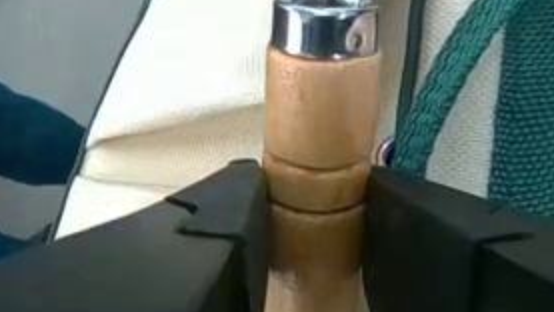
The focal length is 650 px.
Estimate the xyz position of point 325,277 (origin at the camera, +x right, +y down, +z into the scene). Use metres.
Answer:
(0.007, 0.018, 0.100)

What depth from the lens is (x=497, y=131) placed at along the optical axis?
0.415 feet

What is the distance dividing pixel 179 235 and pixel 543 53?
9.2 cm

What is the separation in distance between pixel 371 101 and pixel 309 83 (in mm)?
10

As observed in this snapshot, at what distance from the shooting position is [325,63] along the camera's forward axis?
0.294ft

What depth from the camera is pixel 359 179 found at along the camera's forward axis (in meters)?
0.096

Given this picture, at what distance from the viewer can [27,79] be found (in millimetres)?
1645

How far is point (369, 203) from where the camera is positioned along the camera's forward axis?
0.315 ft

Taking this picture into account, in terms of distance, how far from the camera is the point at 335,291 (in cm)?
10.2

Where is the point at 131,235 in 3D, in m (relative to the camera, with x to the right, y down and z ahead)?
(-0.014, 0.008, 0.065)

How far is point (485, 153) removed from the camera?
0.416ft

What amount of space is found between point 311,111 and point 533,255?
3.9cm

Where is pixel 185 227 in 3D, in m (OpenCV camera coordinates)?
(-0.010, 0.007, 0.068)

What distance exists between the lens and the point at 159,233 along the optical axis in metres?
0.066

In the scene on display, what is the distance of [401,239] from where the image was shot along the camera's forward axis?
0.277ft
